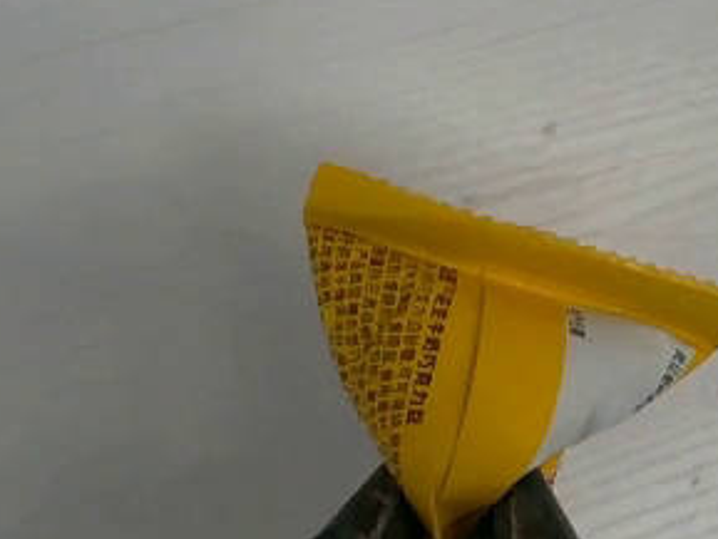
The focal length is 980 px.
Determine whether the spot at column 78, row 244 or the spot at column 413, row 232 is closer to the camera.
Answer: When the spot at column 78, row 244 and the spot at column 413, row 232 are compared by distance to the camera, the closer is the spot at column 413, row 232.
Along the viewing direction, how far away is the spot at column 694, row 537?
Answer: The spot at column 694, row 537 sits 183 mm from the camera.
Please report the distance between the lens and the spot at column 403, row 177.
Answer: The spot at column 403, row 177 is at a depth of 181 mm.
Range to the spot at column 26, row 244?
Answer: The spot at column 26, row 244 appears at a camera distance of 181 mm.
